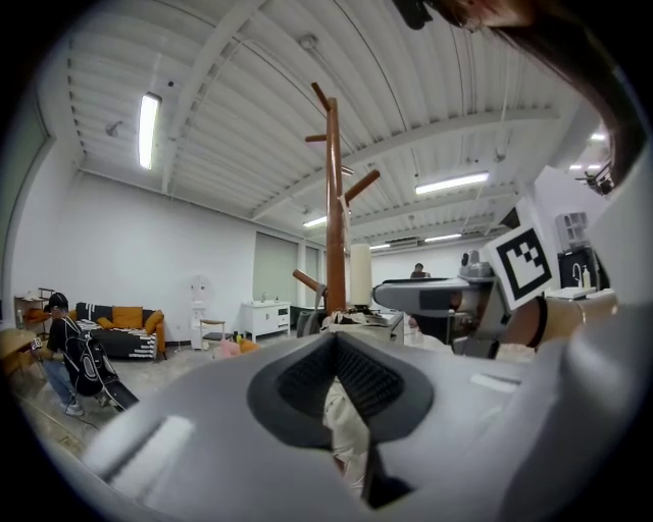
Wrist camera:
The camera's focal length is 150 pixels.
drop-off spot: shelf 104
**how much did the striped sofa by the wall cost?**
can't tell from the photo

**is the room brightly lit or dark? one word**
bright

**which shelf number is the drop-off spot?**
shelf 104

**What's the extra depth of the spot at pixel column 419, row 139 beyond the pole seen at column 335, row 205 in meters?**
1.02 m.

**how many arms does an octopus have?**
eight arms

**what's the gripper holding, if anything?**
something whitish, like cloth

